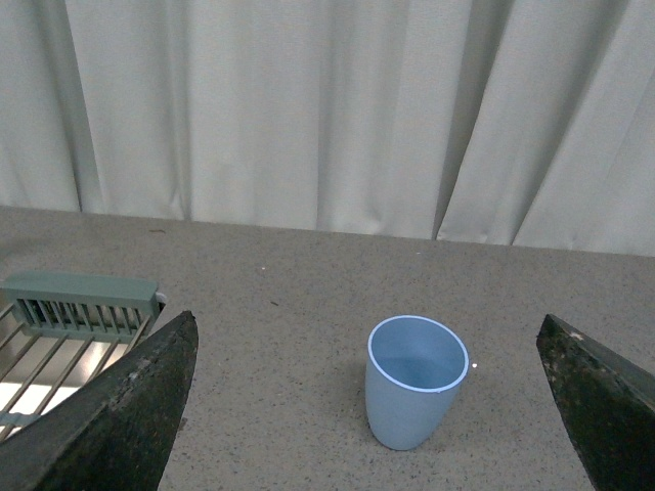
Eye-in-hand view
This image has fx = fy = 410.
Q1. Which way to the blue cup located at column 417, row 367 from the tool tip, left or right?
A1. right

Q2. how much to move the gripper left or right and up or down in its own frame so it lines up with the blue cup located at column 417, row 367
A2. right: 3.0 in, then down: 8.4 in

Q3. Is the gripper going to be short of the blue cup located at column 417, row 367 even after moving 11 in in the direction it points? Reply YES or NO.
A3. NO

